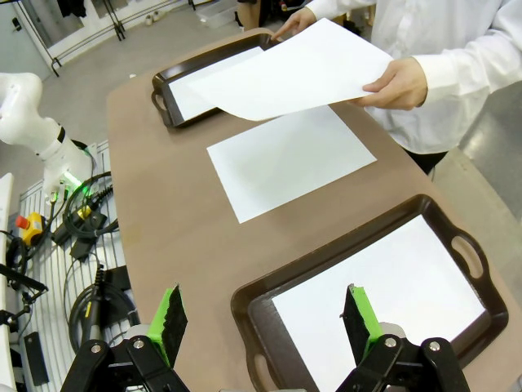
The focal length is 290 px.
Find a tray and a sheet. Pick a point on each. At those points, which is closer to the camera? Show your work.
Tray: pixel (267, 339), depth ≈ 41.2 cm
Sheet: pixel (294, 154), depth ≈ 58.8 cm
Comparison: 41.2 < 58.8
Closer: tray
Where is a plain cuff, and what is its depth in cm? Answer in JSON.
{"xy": [439, 69], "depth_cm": 36.7}
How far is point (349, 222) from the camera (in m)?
0.495
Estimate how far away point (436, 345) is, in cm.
8.3
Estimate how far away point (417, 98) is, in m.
0.384
